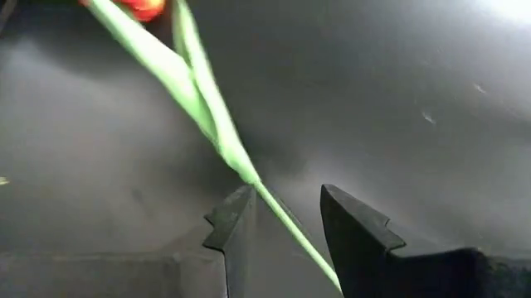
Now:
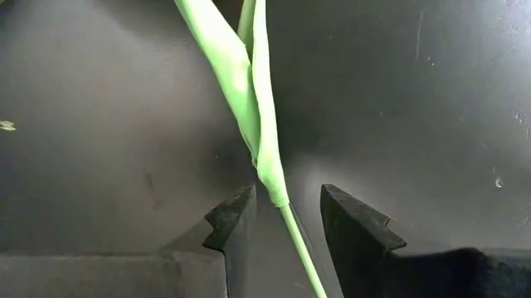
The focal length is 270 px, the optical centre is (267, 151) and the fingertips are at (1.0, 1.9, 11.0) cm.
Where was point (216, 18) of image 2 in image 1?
[154, 43]
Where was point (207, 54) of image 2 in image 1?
[155, 74]
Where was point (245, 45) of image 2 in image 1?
[184, 59]
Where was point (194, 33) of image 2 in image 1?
[140, 59]
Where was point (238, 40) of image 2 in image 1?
[178, 57]
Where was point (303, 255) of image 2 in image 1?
[304, 244]
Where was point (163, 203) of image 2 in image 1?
[154, 215]
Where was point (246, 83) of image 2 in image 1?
[193, 89]
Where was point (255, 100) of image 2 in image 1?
[203, 98]
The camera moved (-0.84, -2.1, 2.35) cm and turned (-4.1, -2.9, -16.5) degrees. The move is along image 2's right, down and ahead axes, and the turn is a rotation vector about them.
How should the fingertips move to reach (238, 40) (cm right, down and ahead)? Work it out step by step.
In image 1: (178, 57)
Lens distortion: small
Corrected for the turn = (178, 57) rotated by (4.1, 2.9, 16.5) degrees = (224, 16)
Disparity in y = 16 - 40 = -24 px
Pixels from centre = 16 - 151 = -135 px
Depth = (focal length * move down - pixels from centre * move ahead) / disparity = (270 * (-2.1) - (-135) * 2.35) / (-24) = (-567 - (-317.25)) / (-24) = -249.75 / (-24) = 10.4 cm
Right of the camera = (x - centre x) * depth / focal length = (238 - 267) * 10.4 / 270 = -1.1 cm
Down from the camera = (y - centre y) * depth / focal length = (40 - 151) * 10.4 / 270 = -4.3 cm
From the fingertips = (right, down, depth) - fingertips = (-1.1, -4.3, 10.4) - (1.0, 1.9, 11.0) = (-2.1, -6.2, -0.6) cm
Would the fingertips close on that exact spot? no
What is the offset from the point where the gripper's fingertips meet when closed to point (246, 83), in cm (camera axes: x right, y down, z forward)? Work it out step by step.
In image 1: (193, 89)
Lens distortion: small
Corrected for the turn = (193, 89) rotated by (4.1, 2.9, 16.5) degrees = (229, 52)
Disparity in y = 52 - 83 = -31 px
Pixels from centre = 52 - 151 = -99 px
Depth = (focal length * move down - pixels from centre * move ahead) / disparity = (270 * (-2.1) - (-99) * 2.35) / (-31) = (-567 - (-232.65)) / (-31) = -334.35 / (-31) = 10.8 cm
Right of the camera = (x - centre x) * depth / focal length = (246 - 267) * 10.8 / 270 = -0.8 cm
Down from the camera = (y - centre y) * depth / focal length = (83 - 151) * 10.8 / 270 = -2.7 cm
From the fingertips = (right, down, depth) - fingertips = (-0.8, -2.7, 10.8) - (1.0, 1.9, 11.0) = (-1.8, -4.6, -0.2) cm
Would the fingertips close on that exact spot? no
